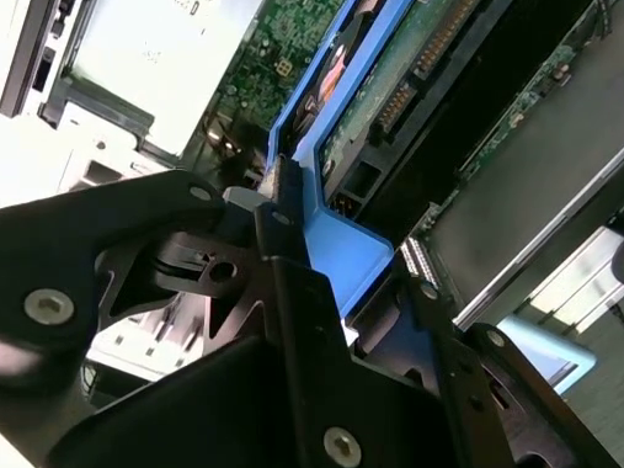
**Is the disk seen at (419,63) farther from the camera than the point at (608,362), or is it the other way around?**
The point at (608,362) is deeper.

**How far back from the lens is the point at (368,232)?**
Somewhere near 13.0 cm.

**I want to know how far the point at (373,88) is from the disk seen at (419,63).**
Straight line: 2.3 cm.

